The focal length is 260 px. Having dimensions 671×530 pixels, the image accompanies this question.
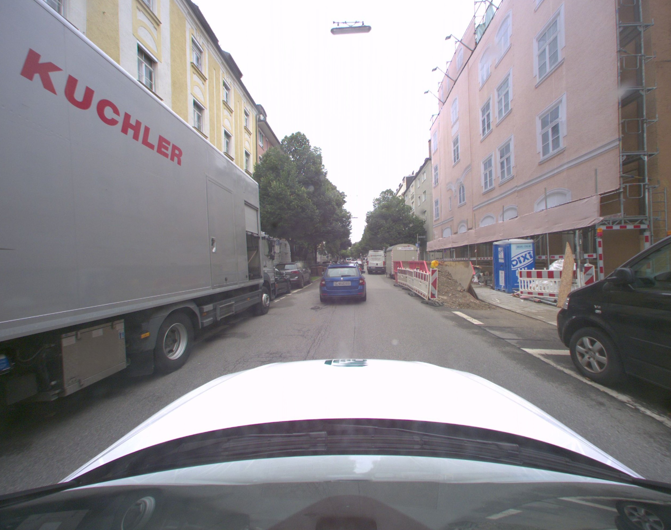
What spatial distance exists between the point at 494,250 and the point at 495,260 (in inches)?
18.0

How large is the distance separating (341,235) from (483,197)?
59.6 ft

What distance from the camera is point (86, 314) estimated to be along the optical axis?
2581 millimetres

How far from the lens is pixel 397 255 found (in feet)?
68.8

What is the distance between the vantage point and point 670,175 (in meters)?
7.98

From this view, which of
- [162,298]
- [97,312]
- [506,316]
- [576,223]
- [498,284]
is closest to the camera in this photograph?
[97,312]

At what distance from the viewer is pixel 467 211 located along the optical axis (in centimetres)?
1903

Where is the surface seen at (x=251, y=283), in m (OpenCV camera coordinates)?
(-2.06, 0.46, 6.50)

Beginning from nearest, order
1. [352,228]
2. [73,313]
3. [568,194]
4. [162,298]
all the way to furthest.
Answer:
[73,313] → [162,298] → [568,194] → [352,228]

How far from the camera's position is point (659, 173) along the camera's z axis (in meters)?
8.01

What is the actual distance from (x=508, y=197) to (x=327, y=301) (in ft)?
39.1

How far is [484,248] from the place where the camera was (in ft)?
64.7

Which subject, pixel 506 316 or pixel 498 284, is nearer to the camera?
pixel 506 316

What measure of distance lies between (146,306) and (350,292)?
6299 millimetres

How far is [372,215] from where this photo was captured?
34.7m

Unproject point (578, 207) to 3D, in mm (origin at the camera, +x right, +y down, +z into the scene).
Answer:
(8337, -1964, 8642)

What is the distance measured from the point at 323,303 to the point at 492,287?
28.8 feet

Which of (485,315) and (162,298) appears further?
(485,315)

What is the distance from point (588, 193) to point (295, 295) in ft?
39.4

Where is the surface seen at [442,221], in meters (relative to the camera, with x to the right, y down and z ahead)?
(10.33, -4.15, 24.72)

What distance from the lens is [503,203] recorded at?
47.2ft

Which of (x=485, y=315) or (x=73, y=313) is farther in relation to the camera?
(x=485, y=315)

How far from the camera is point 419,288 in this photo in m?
10.5
